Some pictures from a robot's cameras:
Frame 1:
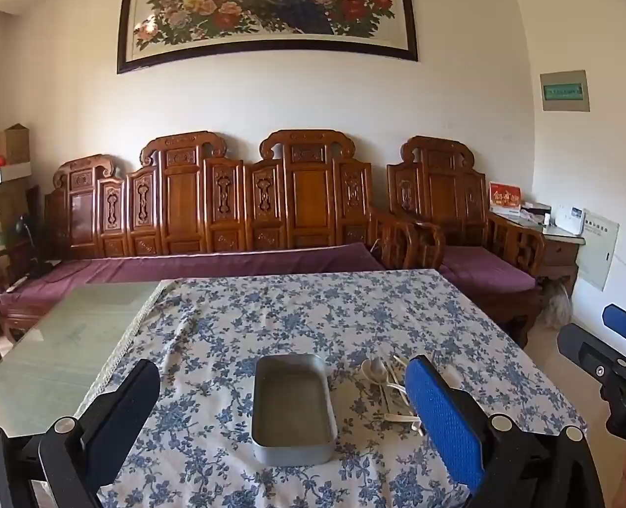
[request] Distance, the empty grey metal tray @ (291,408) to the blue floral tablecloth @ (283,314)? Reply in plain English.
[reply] About 0.33m.
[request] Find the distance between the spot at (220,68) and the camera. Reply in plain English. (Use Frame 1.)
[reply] I'd estimate 1.45m.
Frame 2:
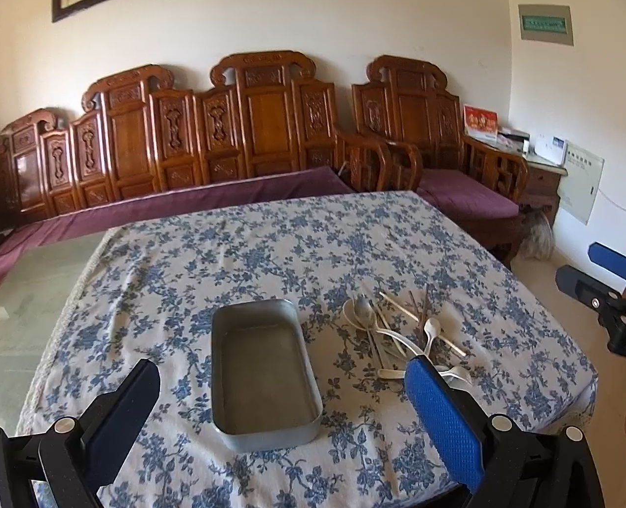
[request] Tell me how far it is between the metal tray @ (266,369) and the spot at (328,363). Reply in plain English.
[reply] About 0.09m, straight-line.
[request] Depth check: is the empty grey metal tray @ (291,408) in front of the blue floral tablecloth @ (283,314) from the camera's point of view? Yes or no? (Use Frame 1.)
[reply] Yes.
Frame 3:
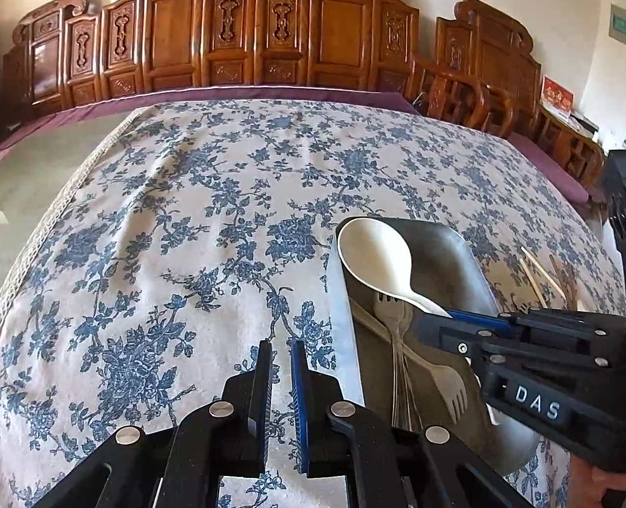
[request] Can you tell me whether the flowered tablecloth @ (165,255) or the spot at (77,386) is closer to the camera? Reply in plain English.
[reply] The spot at (77,386) sits closer.
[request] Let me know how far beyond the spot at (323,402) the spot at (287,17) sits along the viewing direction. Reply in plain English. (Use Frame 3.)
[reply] Roughly 0.90m farther from the camera.
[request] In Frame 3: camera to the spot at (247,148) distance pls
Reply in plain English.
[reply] I'd say 0.43m.
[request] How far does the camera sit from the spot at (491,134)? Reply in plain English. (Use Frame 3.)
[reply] Roughly 0.86m.
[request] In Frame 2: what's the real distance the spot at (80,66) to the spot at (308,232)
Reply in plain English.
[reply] Straight line: 1.57m.
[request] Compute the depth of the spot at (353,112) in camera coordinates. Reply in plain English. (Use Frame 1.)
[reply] The camera is 1.62m from the spot at (353,112).
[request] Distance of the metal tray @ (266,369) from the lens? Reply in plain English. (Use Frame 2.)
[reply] Close to 0.40m.
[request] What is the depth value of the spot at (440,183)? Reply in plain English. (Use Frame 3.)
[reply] Around 0.43m.
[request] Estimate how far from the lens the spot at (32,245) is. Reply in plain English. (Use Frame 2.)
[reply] That's 0.96m.
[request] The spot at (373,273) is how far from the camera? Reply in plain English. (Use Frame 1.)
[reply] I'd say 1.05m.
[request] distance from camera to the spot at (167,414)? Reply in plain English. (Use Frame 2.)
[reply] Roughly 0.32m.
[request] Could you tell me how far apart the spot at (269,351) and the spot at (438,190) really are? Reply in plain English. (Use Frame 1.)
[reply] Around 1.51m, point to point.
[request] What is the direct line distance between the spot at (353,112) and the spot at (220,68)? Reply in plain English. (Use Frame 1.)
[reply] ~0.81m
